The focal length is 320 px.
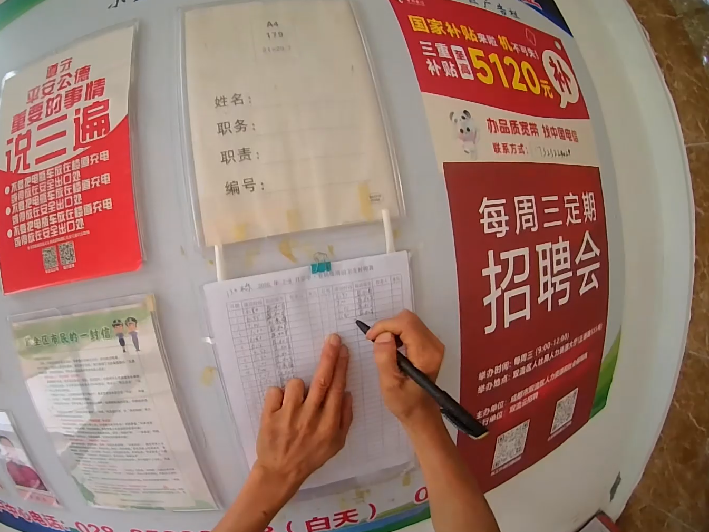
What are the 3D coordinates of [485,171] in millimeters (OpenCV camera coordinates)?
(173, -120, 383)

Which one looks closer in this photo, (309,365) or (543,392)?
(309,365)

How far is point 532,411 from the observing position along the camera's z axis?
17.48 inches

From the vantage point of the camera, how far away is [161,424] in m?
0.280

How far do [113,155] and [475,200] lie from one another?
415 millimetres

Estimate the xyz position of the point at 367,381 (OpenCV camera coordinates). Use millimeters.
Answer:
(18, 129, 347)

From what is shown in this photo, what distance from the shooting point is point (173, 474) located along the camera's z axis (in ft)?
0.935

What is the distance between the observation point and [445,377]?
1.265 ft

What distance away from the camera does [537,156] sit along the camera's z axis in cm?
41.0

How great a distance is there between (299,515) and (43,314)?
418mm

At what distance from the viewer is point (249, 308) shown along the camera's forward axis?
0.299 m

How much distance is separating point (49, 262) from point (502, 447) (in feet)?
2.225

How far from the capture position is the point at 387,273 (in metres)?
0.342

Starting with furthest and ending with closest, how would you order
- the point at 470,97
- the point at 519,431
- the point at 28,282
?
the point at 519,431
the point at 470,97
the point at 28,282

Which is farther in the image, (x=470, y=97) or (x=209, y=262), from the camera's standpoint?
(x=470, y=97)

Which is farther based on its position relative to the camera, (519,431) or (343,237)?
(519,431)

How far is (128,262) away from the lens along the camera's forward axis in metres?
0.260

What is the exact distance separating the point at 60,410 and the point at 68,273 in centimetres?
17.5

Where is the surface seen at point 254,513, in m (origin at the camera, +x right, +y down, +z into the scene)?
(-0.091, 0.259, 0.252)

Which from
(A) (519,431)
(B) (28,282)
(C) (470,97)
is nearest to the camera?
(B) (28,282)

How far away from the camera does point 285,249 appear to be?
1.036 feet

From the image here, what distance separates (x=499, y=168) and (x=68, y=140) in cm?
52.4

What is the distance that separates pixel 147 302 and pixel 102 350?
0.268ft
